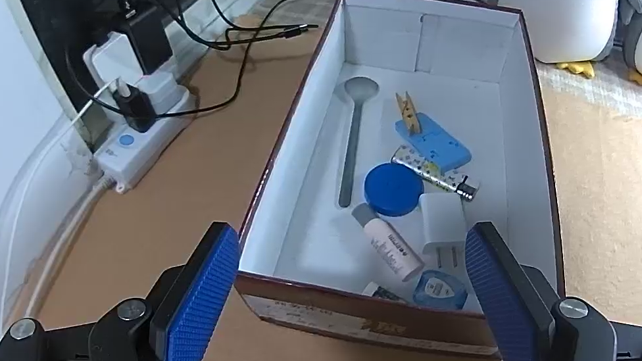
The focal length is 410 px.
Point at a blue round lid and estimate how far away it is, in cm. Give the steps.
Pixel: (391, 188)
Edges: (364, 189), (422, 189)
Size in pixels = 422 - 364 = 58 px
True size ≈ 5.0 cm
Distance from the camera = focal length × true size / size in pixels = 410 × 5.0 / 58 = 35.3 cm
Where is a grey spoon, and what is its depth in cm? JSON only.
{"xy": [362, 90], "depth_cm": 43.8}
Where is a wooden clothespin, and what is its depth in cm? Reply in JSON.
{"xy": [406, 104], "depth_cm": 40.3}
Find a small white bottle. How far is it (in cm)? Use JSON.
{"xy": [384, 238], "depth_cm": 30.3}
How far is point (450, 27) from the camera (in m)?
0.414
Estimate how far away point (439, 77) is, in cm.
45.9
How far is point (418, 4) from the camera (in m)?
0.400
